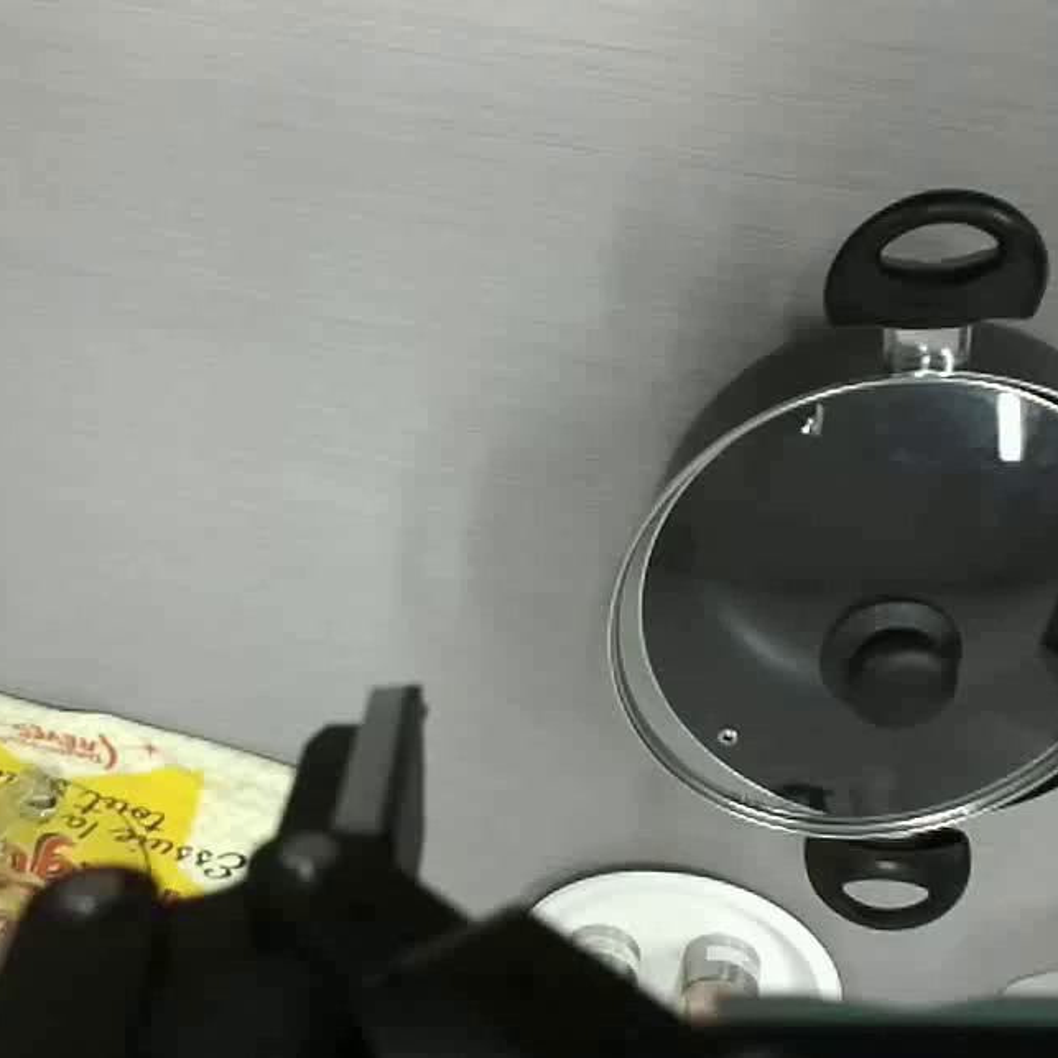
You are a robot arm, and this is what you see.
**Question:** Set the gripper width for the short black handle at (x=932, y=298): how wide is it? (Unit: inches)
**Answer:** Looks like 2.1 in.

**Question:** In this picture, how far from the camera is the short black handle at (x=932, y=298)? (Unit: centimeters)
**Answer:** Estimated at 47.2 cm.

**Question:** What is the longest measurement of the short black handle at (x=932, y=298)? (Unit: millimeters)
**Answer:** 80 mm end to end.

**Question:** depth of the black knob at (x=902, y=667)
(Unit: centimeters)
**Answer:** I'd say 51.2 cm.

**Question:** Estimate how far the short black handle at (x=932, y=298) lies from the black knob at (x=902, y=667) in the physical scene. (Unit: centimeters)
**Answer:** It's about 15.2 cm.

